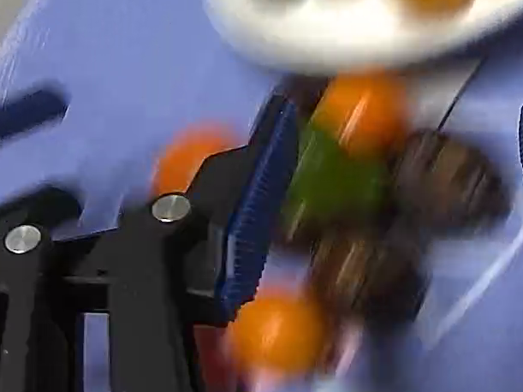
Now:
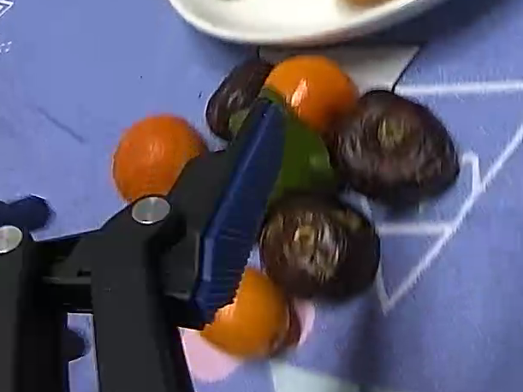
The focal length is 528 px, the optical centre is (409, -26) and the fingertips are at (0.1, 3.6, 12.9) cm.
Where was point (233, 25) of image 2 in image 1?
[281, 38]
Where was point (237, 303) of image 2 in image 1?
[273, 317]
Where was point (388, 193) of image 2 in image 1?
[442, 222]
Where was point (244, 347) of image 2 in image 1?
[283, 365]
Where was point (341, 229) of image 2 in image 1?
[391, 255]
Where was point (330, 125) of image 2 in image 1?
[384, 150]
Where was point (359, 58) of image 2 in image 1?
[412, 78]
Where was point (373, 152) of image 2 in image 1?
[428, 180]
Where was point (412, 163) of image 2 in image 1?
[467, 193]
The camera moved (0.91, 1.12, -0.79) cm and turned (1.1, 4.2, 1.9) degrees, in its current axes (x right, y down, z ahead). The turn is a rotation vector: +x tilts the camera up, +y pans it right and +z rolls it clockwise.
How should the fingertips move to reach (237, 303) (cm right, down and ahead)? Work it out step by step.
In image 1: (273, 317)
Lens distortion: too large to triangulate
Depth ≈ 14.3 cm
Right of the camera ≈ -5.7 cm
Down from the camera ≈ 10.9 cm
From the fingertips = (right, down, depth) - fingertips = (-5.7, 10.9, 14.3) - (0.1, 3.6, 12.9) = (-5.8, 7.3, 1.4) cm
Between the fingers? no
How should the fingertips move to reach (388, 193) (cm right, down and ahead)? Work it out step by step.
In image 1: (442, 222)
Lens distortion: too large to triangulate
Depth ≈ 17.1 cm
Right of the camera ≈ -0.7 cm
Down from the camera ≈ 7.5 cm
From the fingertips = (right, down, depth) - fingertips = (-0.7, 7.5, 17.1) - (0.1, 3.6, 12.9) = (-0.8, 3.9, 4.2) cm
Between the fingers? no
